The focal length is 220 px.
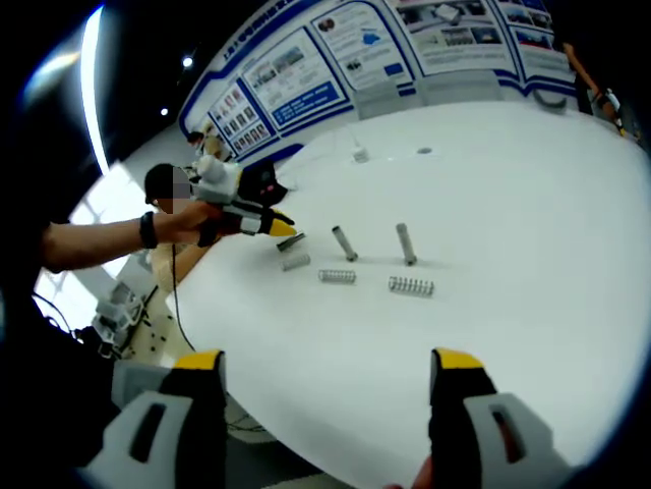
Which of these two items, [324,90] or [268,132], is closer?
[324,90]

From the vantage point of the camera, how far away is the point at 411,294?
0.721ft

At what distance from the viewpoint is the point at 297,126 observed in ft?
7.901

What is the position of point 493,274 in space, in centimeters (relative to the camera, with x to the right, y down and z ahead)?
(17.9, 2.4, 18.1)

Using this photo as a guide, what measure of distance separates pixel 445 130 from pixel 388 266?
0.503 meters

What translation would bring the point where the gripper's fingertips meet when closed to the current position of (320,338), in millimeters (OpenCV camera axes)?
(-13, 38, 108)

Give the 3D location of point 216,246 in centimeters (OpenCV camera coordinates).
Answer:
(-36.7, -2.1, 62.9)

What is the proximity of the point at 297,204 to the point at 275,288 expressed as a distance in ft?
0.880

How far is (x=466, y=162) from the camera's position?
0.334 m

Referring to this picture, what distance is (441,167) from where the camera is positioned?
0.359 metres

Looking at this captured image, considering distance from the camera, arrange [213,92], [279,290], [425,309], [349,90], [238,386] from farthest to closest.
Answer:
[213,92] > [349,90] > [279,290] > [238,386] > [425,309]

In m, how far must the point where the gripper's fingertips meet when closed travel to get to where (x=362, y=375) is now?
0.085

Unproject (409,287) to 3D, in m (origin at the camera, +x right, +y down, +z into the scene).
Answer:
(0.088, 0.038, 0.220)

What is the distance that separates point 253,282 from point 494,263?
1.247ft

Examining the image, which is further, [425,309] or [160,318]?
[160,318]

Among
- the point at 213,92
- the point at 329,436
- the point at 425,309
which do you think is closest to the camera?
the point at 329,436

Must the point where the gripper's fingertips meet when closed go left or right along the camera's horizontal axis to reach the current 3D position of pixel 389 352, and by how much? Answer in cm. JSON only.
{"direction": "right", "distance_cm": 5.5}

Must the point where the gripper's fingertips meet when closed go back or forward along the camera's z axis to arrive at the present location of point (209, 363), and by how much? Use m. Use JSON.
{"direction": "back", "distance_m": 0.043}

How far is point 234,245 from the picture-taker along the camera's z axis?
551mm

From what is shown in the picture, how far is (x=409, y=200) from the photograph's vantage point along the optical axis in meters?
0.335

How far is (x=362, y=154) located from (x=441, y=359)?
0.519m

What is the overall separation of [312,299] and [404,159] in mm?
381

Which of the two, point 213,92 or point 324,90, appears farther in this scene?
point 213,92

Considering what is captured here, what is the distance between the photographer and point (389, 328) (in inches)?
8.08

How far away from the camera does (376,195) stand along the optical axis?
0.390 metres

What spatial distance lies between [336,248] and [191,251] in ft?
1.783

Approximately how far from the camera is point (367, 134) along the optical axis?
727mm
